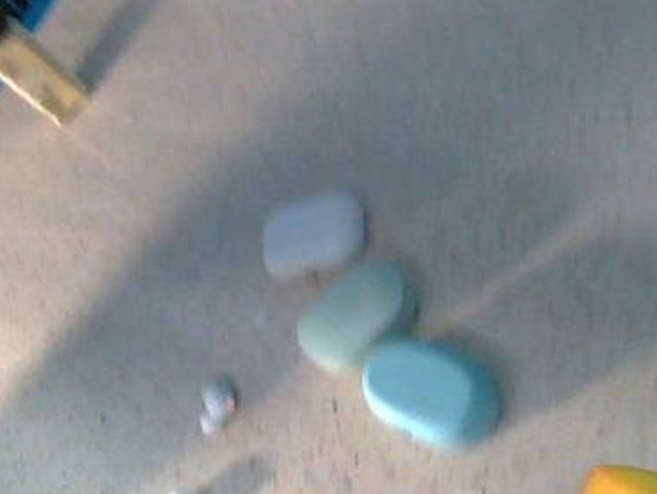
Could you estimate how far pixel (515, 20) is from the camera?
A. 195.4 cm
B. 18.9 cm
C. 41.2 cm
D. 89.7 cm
C
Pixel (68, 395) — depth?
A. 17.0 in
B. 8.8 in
A
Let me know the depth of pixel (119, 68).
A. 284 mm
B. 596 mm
B
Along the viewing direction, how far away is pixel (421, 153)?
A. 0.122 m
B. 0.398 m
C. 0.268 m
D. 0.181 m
B
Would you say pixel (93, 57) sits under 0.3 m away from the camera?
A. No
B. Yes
A
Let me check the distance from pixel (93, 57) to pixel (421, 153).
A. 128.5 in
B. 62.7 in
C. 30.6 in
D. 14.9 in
D
